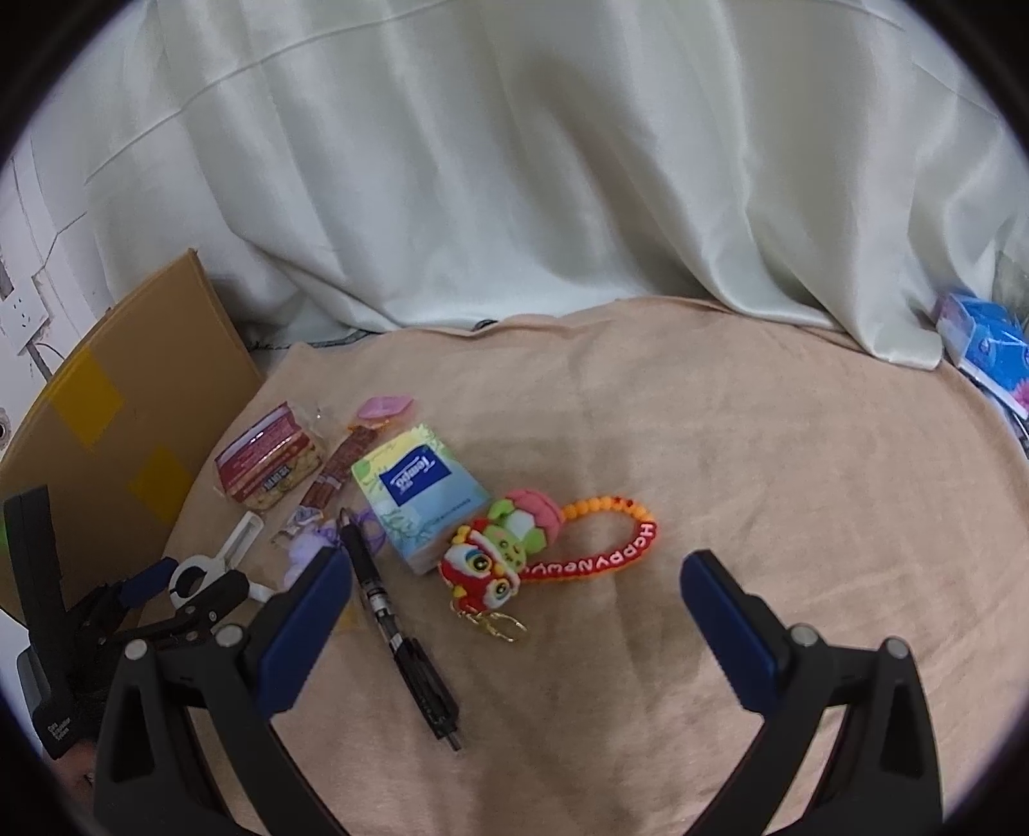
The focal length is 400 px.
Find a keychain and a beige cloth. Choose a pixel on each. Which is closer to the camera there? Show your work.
Keychain: pixel (483, 567), depth ≈ 14.4 cm
Beige cloth: pixel (587, 730), depth ≈ 12.1 cm
Depths: 12.1 < 14.4
Closer: beige cloth
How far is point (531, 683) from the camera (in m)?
0.139
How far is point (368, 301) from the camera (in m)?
0.332
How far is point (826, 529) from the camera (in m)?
0.150
